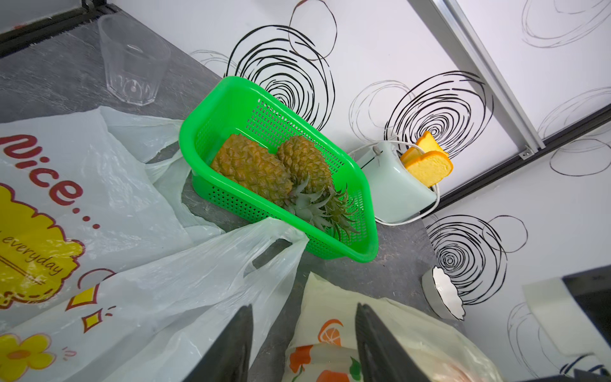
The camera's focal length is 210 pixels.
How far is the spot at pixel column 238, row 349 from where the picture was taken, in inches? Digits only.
3
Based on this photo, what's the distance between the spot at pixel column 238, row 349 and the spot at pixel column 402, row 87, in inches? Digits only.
28
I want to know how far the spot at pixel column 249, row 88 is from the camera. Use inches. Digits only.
17
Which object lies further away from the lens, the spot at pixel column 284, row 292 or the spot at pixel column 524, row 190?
spot at pixel column 524, row 190
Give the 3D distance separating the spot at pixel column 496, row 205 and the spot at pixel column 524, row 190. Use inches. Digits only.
3
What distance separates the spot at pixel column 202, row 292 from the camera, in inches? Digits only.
10
